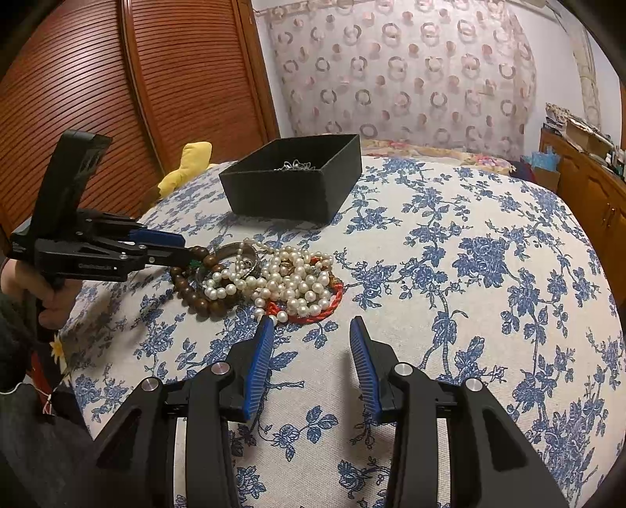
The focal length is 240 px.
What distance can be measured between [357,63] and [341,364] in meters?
2.218

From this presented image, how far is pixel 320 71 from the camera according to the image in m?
1.638

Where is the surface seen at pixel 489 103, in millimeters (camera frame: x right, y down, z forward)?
(1400, -1264, 1180)

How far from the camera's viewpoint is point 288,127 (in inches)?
84.86

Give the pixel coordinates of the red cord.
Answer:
(335, 301)

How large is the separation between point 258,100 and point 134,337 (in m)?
1.441

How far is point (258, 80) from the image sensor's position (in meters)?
1.124

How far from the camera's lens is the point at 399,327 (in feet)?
0.453

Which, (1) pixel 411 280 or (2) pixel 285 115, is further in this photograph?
(2) pixel 285 115

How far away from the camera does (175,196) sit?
0.402 meters

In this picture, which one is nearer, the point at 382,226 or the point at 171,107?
the point at 382,226

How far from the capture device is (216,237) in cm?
25.4

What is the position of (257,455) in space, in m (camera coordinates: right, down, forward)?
(-0.029, 0.101, 0.094)

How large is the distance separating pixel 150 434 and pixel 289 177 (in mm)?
210

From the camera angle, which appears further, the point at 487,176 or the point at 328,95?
the point at 328,95

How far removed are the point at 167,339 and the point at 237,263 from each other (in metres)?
0.089

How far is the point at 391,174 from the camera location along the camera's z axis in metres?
0.293

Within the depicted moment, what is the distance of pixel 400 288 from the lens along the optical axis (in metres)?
0.160
